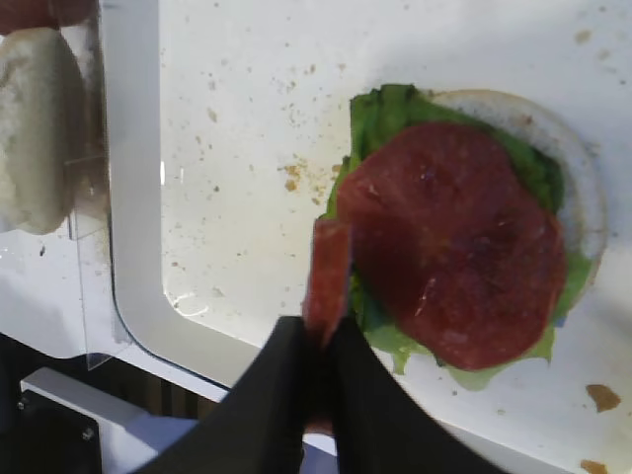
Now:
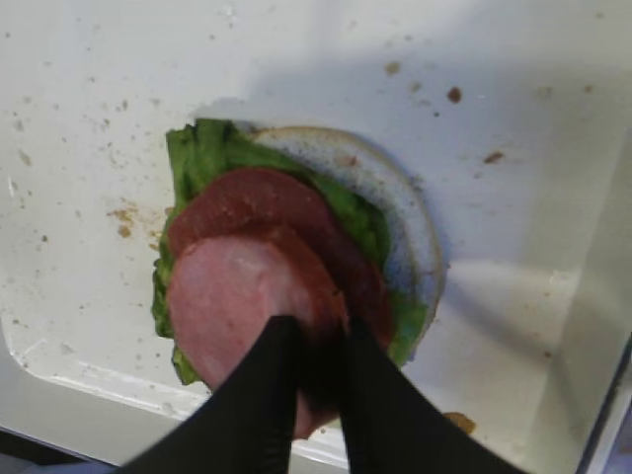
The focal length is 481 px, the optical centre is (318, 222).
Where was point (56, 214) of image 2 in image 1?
[231, 167]
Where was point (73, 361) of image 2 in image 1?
[220, 304]
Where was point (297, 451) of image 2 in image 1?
[424, 410]
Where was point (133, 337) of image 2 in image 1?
[281, 285]
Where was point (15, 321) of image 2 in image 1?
[174, 263]
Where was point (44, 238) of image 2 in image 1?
[216, 188]
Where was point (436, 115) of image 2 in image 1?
[622, 83]
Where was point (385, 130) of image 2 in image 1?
[567, 96]
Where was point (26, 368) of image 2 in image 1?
[176, 308]
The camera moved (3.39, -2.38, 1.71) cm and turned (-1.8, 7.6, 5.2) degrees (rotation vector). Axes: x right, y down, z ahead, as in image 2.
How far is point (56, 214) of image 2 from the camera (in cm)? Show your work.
In image 1: (231, 167)
Lens distortion: small
With the camera's turn undone = (231, 167) rotated by (1.8, -7.6, -5.2) degrees = (157, 161)
Parallax in x = 157 - 56 = 101 px
Pixels from centre = 157 - 318 = -161 px
Depth = (focal length · move right - pixels from centre · move ahead) / parallax = (481 · 3.39 - (-161) · 1.71) / 101 = (1630.59 - (-275.31)) / 101 = 1905.9 / 101 = 18.9 cm
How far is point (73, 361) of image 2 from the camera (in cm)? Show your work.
In image 1: (220, 304)
Lens distortion: small
With the camera's turn undone = (220, 304) rotated by (1.8, -7.6, -5.2) degrees = (160, 303)
Parallax in x = 160 - 73 = 87 px
Pixels from centre = 160 - 318 = -158 px
Depth = (focal length · move right - pixels from centre · move ahead) / parallax = (481 · 3.39 - (-158) · 1.71) / 87 = (1630.59 - (-270.18)) / 87 = 1900.77 / 87 = 21.8 cm
